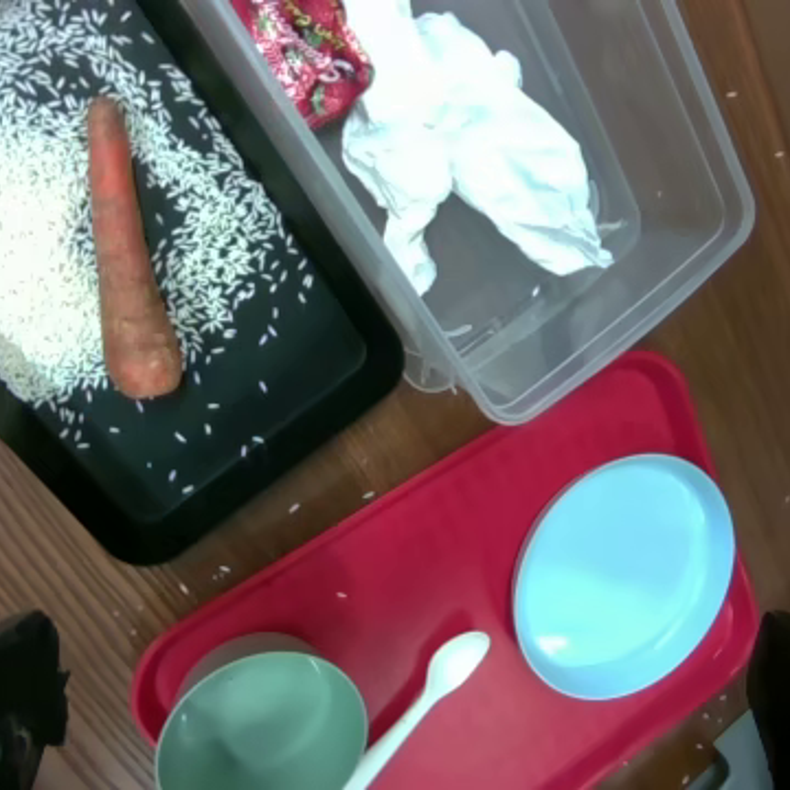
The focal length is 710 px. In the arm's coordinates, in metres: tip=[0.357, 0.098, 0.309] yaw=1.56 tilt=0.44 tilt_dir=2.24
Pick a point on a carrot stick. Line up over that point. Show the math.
Carrot stick: pixel (141, 354)
Going straight down, the gripper lands at: (209, 354)
Error right in the image ≈ -0.035 m
Error up in the image ≈ 0.006 m
Image right, in the arm's axes = (cos(yaw), sin(yaw)) = (cos(1.56), sin(1.56)) = (0.011, 1.000)
Image up, in the arm's axes = (-sin(yaw), cos(yaw)) = (-1.000, 0.011)
Move = error right × image right + error up × image up = -0.035 × (0.011, 1.000) + 0.006 × (-1.000, 0.011) = (-0.006, -0.035) m
Goal = tip + move = (0.357, 0.098) + (-0.006, -0.035) = (0.351, 0.063) m
Distance to move = √((-0.006)² + (-0.035)²) = 0.036 m
Lined up before moving (within 0.02 m)? 0.036 ≥ 0.02, so no
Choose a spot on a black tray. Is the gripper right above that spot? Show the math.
Black tray: pixel (332, 369)
Going straight down, the gripper lands at: (209, 354)
Error right in the image ≈ 0.069 m
Error up in the image ≈ -0.011 m
Image right, in the arm's axes = (cos(yaw), sin(yaw)) = (cos(1.56), sin(1.56)) = (0.011, 1.000)
Image up, in the arm's axes = (-sin(yaw), cos(yaw)) = (-1.000, 0.011)
Move = error right × image right + error up × image up = 0.069 × (0.011, 1.000) + (-0.011) × (-1.000, 0.011) = (0.012, 0.069) m
Goal = tip + move = (0.357, 0.098) + (0.012, 0.069) = (0.369, 0.167) m
Distance to move = √(0.012² + 0.069²) = 0.070 m
Lined up (within 0.02 m)? 0.070 ≥ 0.02, so no
